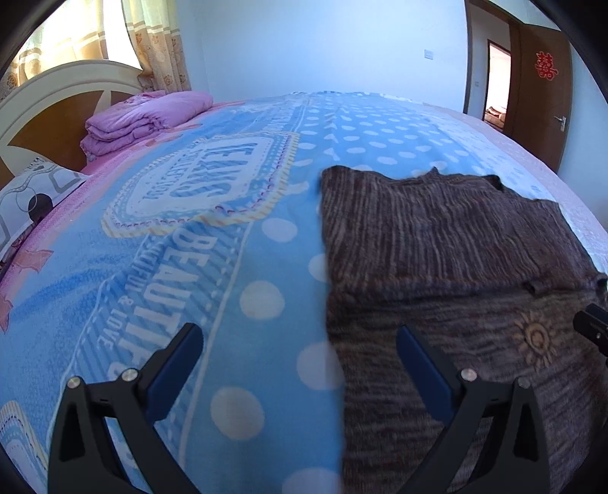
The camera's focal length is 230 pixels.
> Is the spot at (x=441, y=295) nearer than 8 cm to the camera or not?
Nope
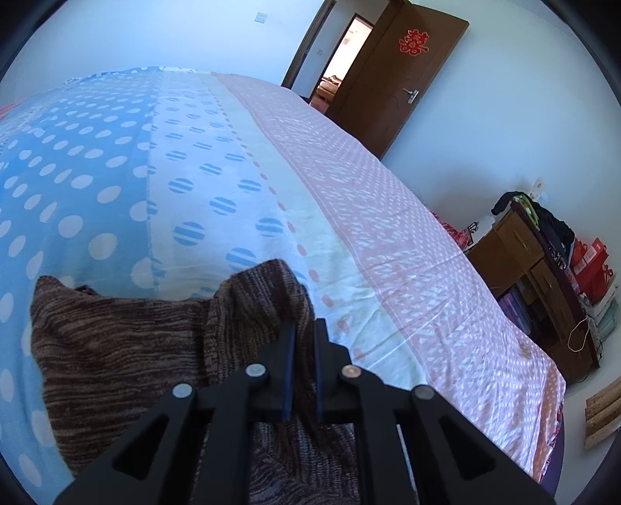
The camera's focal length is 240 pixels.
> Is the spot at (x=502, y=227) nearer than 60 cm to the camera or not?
Nope
